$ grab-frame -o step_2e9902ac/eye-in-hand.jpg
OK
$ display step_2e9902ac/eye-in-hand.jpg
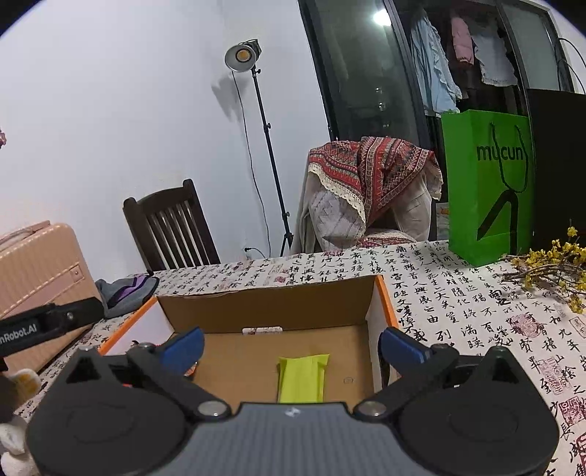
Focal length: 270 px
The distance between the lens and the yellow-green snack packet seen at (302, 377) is 0.246 m.
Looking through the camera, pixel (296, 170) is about 1.669 m away.
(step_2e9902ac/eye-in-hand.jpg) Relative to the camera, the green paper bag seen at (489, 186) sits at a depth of 0.350 m.
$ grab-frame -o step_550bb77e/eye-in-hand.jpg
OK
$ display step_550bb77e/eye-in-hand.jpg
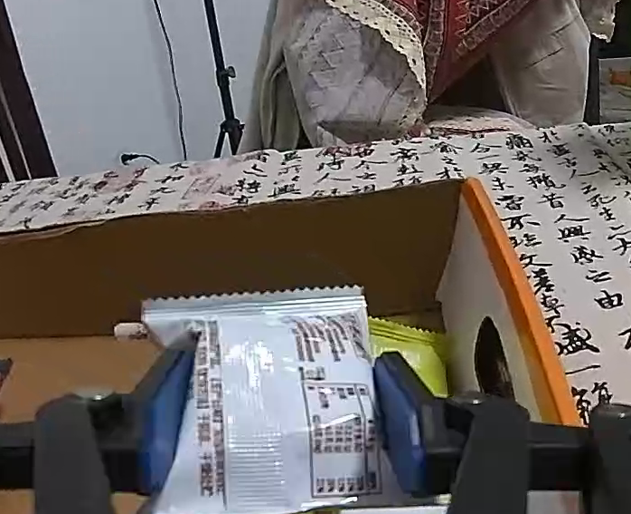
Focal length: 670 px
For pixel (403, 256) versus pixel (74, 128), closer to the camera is pixel (403, 256).
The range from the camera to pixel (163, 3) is 1.600 m.
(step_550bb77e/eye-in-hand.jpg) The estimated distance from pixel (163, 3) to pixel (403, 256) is 1.493 m.
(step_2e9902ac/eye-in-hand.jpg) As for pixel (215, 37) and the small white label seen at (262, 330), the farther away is pixel (215, 37).
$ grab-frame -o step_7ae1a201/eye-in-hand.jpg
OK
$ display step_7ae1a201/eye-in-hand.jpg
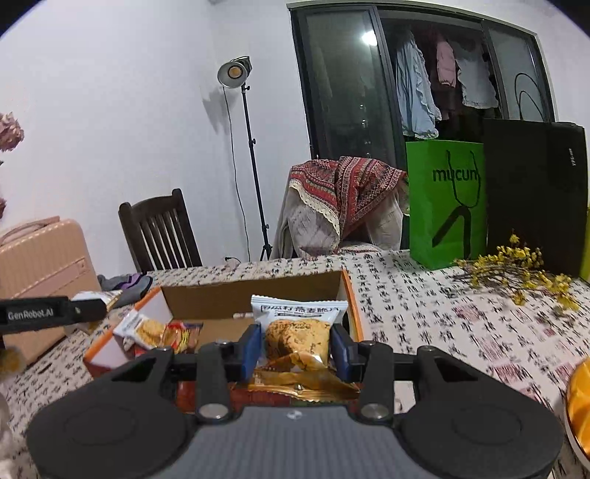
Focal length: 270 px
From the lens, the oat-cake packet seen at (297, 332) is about 0.128 m away.
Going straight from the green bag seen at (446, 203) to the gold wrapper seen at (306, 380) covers 0.506 m.
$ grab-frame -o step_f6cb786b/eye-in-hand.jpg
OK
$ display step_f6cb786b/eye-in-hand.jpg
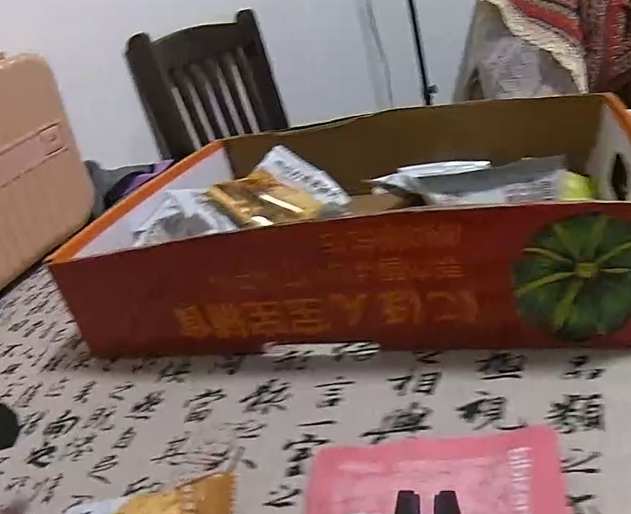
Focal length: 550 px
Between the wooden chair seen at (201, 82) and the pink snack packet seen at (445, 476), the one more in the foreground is the pink snack packet.
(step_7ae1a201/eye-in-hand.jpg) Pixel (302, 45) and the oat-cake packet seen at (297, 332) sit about 2.185 m from each other.
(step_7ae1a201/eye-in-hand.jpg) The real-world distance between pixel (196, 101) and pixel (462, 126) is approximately 2.801 m.
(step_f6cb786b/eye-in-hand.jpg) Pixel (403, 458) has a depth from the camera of 0.150 m.
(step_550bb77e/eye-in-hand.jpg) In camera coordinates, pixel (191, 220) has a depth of 0.321 m.
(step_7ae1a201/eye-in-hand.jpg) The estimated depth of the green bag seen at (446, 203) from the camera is 0.482 m.
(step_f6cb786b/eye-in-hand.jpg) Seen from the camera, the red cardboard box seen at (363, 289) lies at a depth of 0.237 m.
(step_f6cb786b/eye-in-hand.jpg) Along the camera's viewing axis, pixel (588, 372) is 0.202 m out.
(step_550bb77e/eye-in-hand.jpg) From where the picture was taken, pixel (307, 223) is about 0.318 m away.
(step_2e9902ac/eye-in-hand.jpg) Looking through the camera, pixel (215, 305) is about 0.365 m away.
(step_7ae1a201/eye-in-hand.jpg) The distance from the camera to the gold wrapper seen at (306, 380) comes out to 0.112 m.
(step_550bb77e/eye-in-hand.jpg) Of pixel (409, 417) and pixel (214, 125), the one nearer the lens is pixel (409, 417).
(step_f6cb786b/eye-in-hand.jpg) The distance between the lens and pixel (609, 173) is 0.315 m.
